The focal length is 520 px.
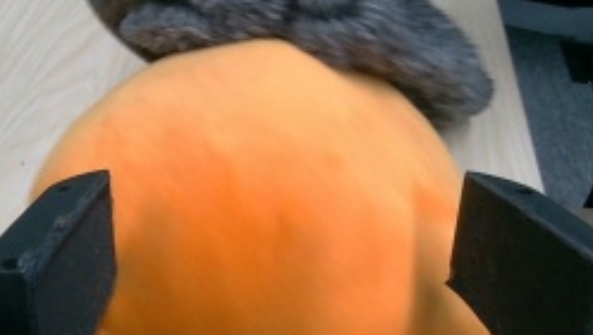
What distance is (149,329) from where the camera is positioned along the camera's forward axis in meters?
0.09

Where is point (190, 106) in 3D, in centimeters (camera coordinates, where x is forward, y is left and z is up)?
(10.0, 2.1, 1.2)

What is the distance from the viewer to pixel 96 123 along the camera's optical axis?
106mm

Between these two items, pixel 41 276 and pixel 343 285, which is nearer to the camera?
pixel 41 276

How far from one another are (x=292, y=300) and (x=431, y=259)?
0.03m

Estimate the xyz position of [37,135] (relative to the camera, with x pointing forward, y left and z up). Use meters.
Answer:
(0.243, 0.128, 0.016)

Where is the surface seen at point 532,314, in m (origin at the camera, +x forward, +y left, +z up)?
(0.078, -0.033, -0.021)

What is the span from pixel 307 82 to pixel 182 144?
28mm

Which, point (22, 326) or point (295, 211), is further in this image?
point (295, 211)

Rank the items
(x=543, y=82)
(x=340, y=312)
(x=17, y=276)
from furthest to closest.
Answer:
1. (x=543, y=82)
2. (x=340, y=312)
3. (x=17, y=276)

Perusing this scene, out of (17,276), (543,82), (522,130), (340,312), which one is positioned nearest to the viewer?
(17,276)

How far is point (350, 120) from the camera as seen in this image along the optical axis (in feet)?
0.33

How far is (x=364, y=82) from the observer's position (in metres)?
0.14

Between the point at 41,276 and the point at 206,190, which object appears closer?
the point at 41,276

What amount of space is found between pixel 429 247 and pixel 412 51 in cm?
6.4

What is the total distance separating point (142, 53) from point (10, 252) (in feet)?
0.38

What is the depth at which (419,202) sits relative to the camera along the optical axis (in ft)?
0.33

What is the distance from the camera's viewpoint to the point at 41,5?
1.033 ft

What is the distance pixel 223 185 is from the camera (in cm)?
9.2

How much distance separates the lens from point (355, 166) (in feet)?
0.32

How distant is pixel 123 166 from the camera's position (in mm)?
97

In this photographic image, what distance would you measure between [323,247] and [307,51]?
65 millimetres

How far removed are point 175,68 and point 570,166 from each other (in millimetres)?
1207
